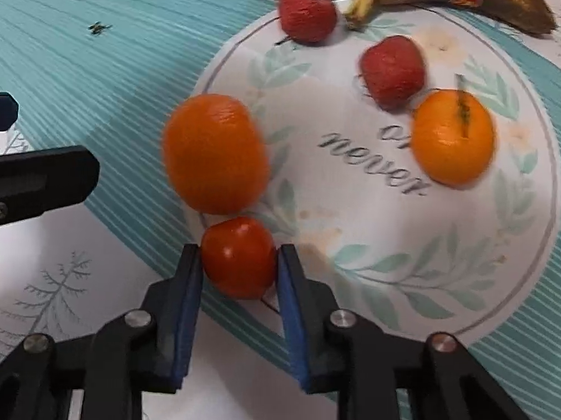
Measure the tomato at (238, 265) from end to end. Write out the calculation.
Real size ≈ 2.9 cm
Edges: (238, 216), (238, 299)
Size in pixels = 299 − 216 = 83 px
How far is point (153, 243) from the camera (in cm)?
14.3
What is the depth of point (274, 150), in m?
0.152
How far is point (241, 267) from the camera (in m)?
0.107
